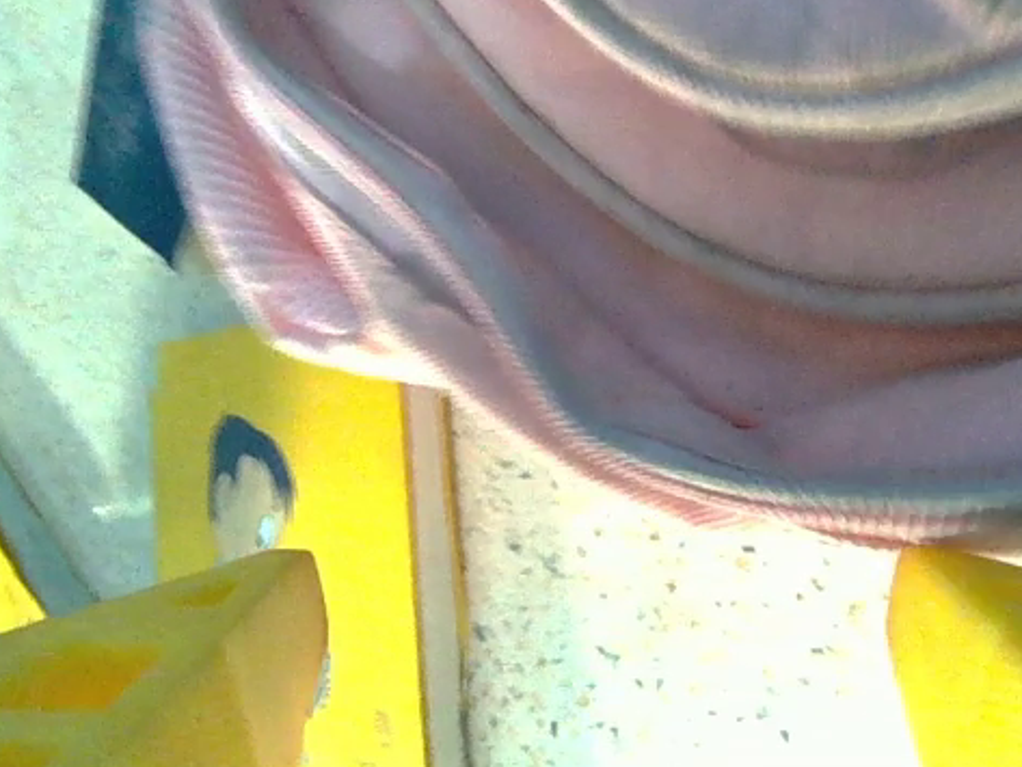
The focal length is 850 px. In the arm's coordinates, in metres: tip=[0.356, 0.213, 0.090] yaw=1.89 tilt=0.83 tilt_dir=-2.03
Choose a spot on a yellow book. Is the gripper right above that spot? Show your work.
Yellow book: pixel (290, 454)
Where the gripper would land: (859, 499)
Offset right in the image ≈ -0.156 m
Offset up in the image ≈ -0.001 m
Image right, in the arm's axes = (cos(yaw), sin(yaw)) = (cos(1.89), sin(1.89)) = (-0.314, 0.949)
Image up, in the arm's axes = (-sin(yaw), cos(yaw)) = (-0.949, -0.314)
Move = offset right * image right + offset up * image up = -0.156 * (-0.314, 0.949) + (-0.001) * (-0.949, -0.314) = (0.050, -0.148) m
Target = tip + move = (0.356, 0.213) + (0.050, -0.148) = (0.406, 0.065) m
Distance to move = sqrt(0.050^2 + (-0.148)^2) = 0.156 m
Lined up (within 0.02 m)? 0.156 >= 0.02, so no
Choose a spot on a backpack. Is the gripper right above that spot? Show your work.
Backpack: pixel (554, 87)
Where the gripper would land: (859, 499)
Offset right in the image ≈ -0.026 m
Offset up in the image ≈ 0.069 m
Image right, in the arm's axes = (cos(yaw), sin(yaw)) = (cos(1.89), sin(1.89)) = (-0.314, 0.949)
Image up, in the arm's axes = (-sin(yaw), cos(yaw)) = (-0.949, -0.314)
Move = offset right * image right + offset up * image up = -0.026 * (-0.314, 0.949) + 0.069 * (-0.949, -0.314) = (-0.057, -0.046) m
Target = tip + move = (0.356, 0.213) + (-0.057, -0.046) = (0.299, 0.167) m
Distance to move = sqrt((-0.057)^2 + (-0.046)^2) = 0.073 m
Lined up (within 0.02 m)? 0.073 >= 0.02, so no
